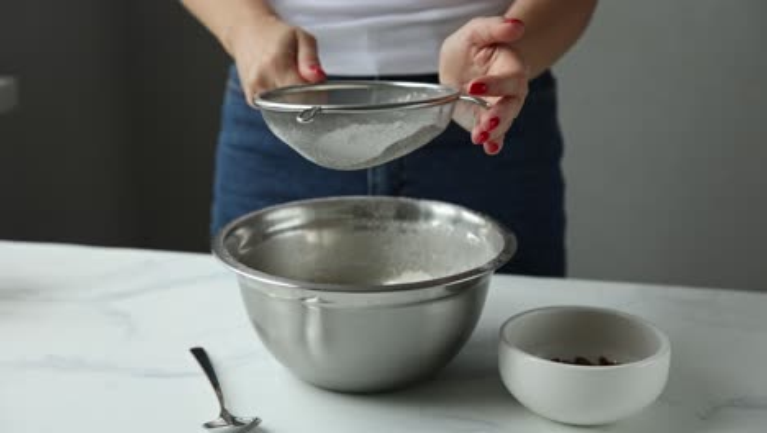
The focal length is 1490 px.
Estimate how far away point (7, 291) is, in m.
1.450
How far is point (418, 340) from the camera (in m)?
1.183
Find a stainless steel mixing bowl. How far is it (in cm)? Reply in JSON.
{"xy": [364, 286], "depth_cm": 115.7}
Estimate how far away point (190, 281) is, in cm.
147.5
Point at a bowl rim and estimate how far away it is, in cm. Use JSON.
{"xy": [359, 287], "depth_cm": 114.5}
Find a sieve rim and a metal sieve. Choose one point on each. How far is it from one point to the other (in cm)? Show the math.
Sieve rim: pixel (354, 107), depth ≈ 124.7 cm
Metal sieve: pixel (359, 118), depth ≈ 126.7 cm
Gap in the image plane ≈ 0.9 cm
Depth gap = 126.7 − 124.7 = 2.0 cm
Total distance = √(gap in the image plane² + depth gap²) = √(0.9² + 2.0²) = 2.2 cm
